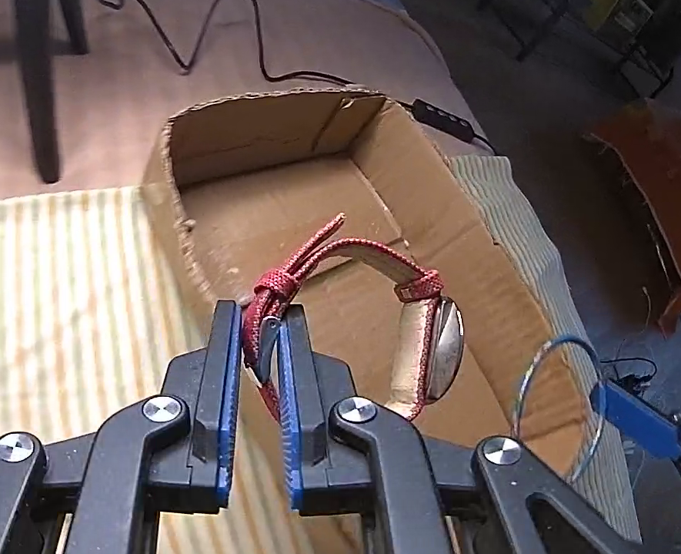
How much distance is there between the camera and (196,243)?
0.244m

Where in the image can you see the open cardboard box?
(478,235)

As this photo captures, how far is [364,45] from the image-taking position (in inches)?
17.34

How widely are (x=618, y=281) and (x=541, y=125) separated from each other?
542 millimetres

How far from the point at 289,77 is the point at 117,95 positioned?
14.5 cm

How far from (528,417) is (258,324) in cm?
24.2

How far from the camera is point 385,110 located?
30.0 centimetres

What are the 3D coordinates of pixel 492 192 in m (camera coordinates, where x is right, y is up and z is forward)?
(0.140, 0.072, 0.413)

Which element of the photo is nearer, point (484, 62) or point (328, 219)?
point (328, 219)

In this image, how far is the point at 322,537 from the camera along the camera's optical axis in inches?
7.45

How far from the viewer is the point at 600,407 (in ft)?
0.662

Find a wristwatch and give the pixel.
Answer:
(435, 354)

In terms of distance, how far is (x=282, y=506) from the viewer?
21.5cm

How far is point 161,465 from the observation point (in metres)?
0.072

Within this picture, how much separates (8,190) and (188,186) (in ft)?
0.346

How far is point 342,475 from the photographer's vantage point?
0.076 meters

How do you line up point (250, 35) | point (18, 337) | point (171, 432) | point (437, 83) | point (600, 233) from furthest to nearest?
1. point (600, 233)
2. point (437, 83)
3. point (250, 35)
4. point (18, 337)
5. point (171, 432)

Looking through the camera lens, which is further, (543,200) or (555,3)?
(555,3)

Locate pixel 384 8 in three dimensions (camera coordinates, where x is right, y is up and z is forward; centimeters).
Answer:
(6.5, 32.0, 51.3)
